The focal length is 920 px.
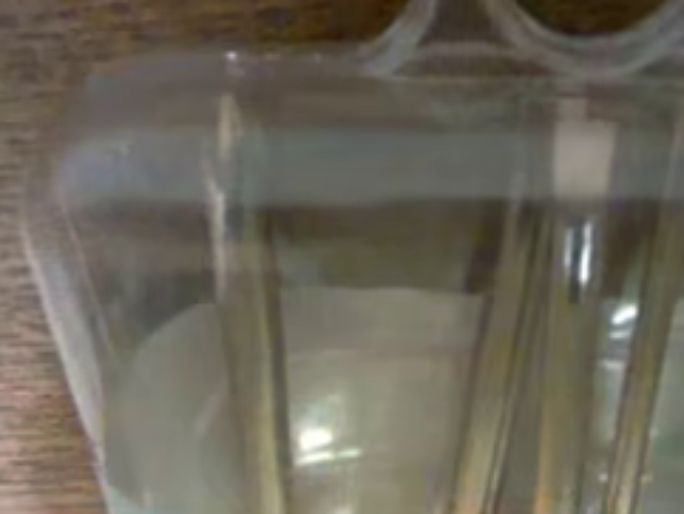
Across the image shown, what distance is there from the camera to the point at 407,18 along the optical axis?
0.076m

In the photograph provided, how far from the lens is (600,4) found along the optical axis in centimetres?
7.7

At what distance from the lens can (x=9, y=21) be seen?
8.2 cm

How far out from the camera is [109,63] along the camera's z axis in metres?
0.083
